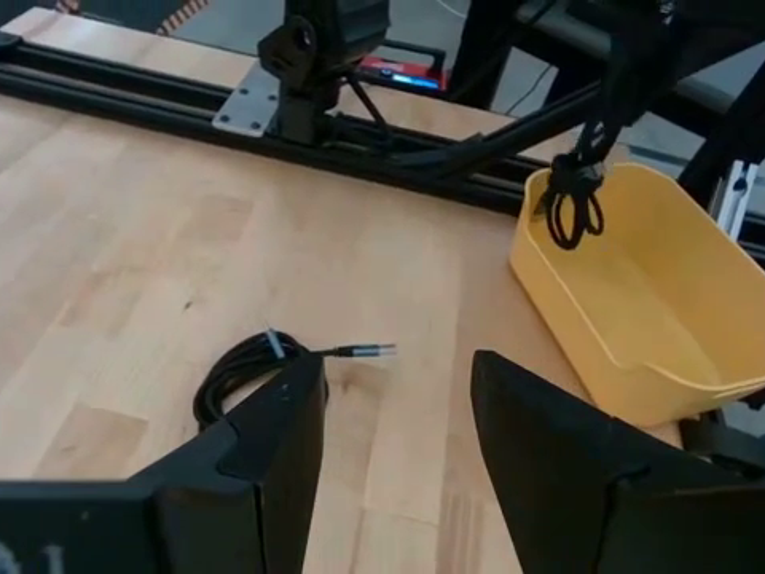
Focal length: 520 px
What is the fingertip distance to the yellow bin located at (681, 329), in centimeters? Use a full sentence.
The distance separating the yellow bin from the fingertips is 40.3 cm.

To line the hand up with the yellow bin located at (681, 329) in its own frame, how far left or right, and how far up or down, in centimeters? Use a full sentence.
To center the yellow bin located at (681, 329) on the tool axis, the gripper moves 25.9 cm right and 11.6 cm down.

